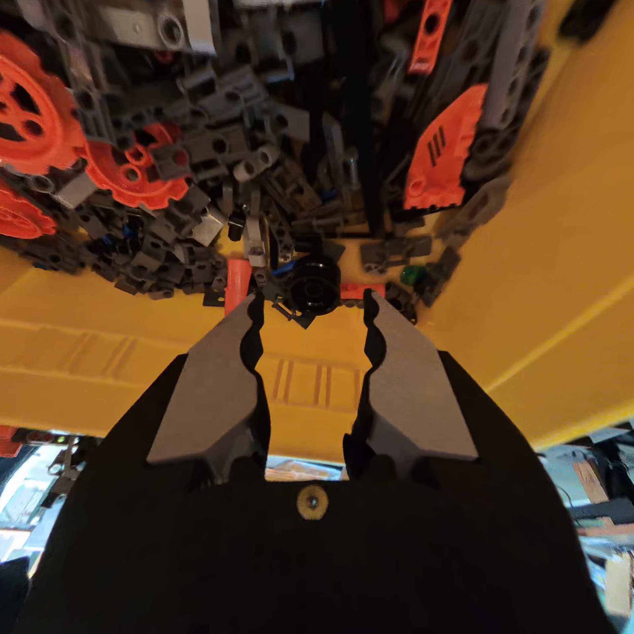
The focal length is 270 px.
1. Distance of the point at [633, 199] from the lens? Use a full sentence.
The point at [633, 199] sits 7.2 cm from the camera.
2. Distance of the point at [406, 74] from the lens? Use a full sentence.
The point at [406, 74] sits 9.3 cm from the camera.
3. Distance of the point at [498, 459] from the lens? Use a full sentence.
The point at [498, 459] sits 6.1 cm from the camera.
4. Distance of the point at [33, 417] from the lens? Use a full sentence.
The point at [33, 417] sits 12.8 cm from the camera.
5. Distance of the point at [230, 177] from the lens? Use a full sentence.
The point at [230, 177] sits 11.6 cm from the camera.
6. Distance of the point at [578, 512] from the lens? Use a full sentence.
The point at [578, 512] sits 141.5 cm from the camera.
